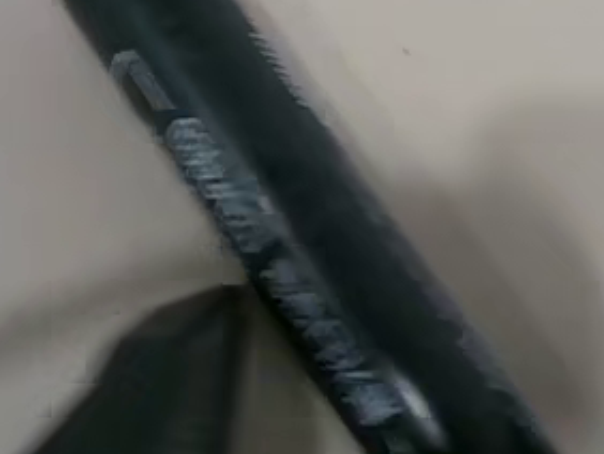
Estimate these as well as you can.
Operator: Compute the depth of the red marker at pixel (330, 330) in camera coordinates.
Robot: about 92 mm
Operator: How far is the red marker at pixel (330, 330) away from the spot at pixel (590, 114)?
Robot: about 46 mm
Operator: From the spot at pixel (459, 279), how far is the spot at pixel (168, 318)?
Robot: about 37 mm
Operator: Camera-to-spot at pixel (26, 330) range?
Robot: about 101 mm
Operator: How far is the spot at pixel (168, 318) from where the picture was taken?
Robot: about 91 mm
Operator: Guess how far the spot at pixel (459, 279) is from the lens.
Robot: about 105 mm
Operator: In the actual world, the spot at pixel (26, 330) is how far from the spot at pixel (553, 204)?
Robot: about 66 mm
